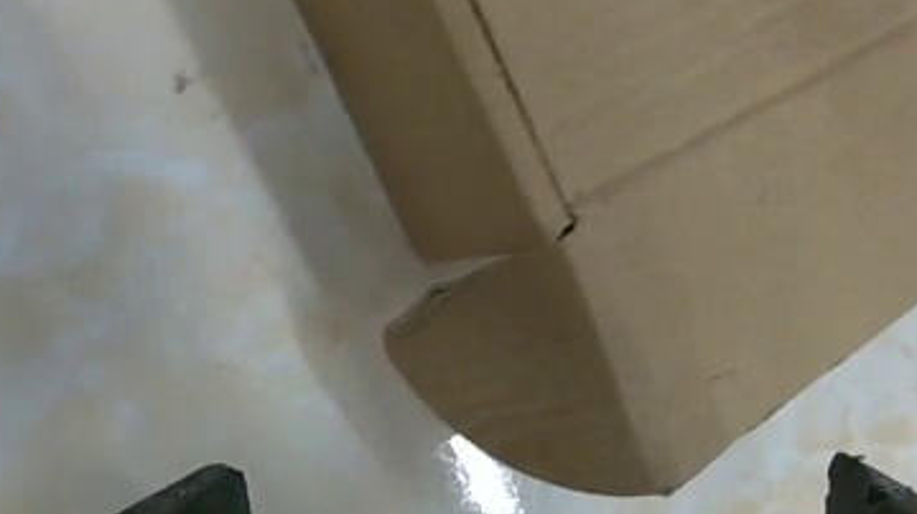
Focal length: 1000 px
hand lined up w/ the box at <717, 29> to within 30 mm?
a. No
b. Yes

a.

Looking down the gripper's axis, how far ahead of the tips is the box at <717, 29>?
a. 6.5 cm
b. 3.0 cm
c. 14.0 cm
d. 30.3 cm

a.

